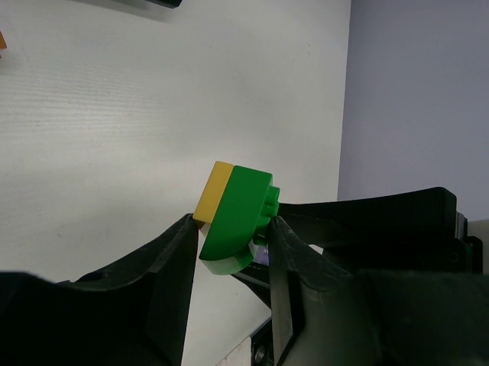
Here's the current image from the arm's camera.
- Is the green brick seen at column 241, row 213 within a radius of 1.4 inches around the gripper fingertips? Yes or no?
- Yes
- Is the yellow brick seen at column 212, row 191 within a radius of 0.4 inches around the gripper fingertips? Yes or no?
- No
